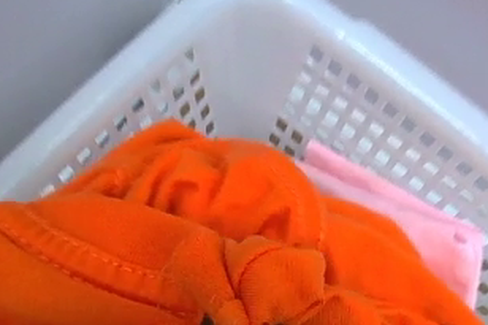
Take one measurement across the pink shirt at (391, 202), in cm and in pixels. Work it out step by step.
Real span ≈ 10.1 cm
Edges: (312, 140), (480, 272)
Span in pixels = √((480 − 312)² + (272 − 140)²) = 214 px
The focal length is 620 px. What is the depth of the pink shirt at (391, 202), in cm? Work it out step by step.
Depth = focal length × real span / span in pixels = 620 × 10.1 / 214 = 29.3 cm
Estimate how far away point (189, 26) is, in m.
0.254
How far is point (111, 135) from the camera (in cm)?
25.7
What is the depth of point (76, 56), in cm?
33.9
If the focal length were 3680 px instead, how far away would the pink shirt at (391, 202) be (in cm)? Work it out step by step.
Depth = focal length × real span / span in pixels = 3680 × 10.1 / 214 = 173.7 cm
